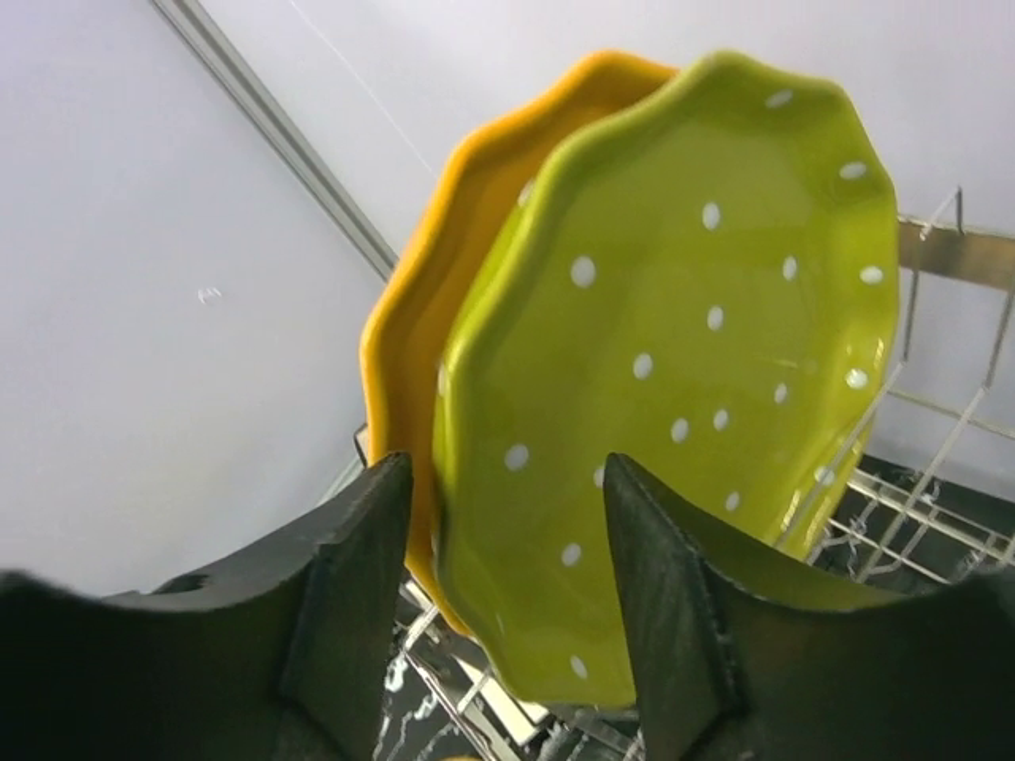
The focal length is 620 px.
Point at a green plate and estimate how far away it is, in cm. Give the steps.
Location: (682, 308)
Edge pixels: (556, 700), (760, 63)
Size in the image = sqrt((760 - 556)^2 + (700 - 63)^2) = 669 px
Real size: about 18.1 cm
Distance = focal length * real size / size in the image = 620 * 18.1 / 669 = 16.8 cm
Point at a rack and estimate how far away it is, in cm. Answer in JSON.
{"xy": [893, 538], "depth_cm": 47.0}
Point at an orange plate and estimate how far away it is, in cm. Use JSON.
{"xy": [484, 178], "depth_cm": 14.9}
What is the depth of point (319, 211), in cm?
77.1
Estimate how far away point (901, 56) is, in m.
0.27
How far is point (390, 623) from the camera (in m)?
0.12
